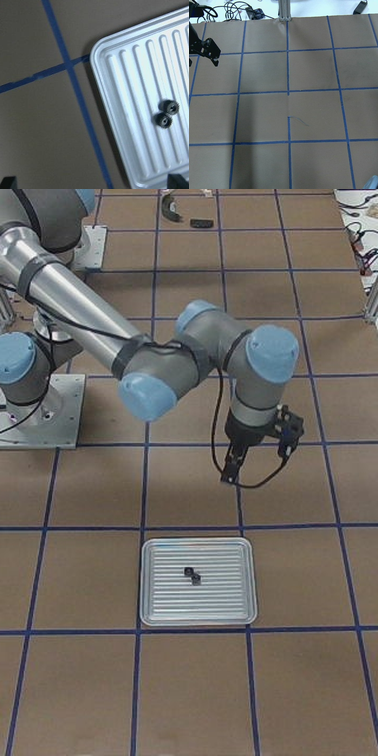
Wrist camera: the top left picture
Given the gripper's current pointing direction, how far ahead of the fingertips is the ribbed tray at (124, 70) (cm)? Approx. 19.9 cm.
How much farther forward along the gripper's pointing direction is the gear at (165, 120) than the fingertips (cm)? Approx. 21.1 cm.
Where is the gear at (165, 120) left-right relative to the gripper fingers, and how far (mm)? 125 mm to the right.
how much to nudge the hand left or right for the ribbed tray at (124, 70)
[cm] 6.0 cm to the right.
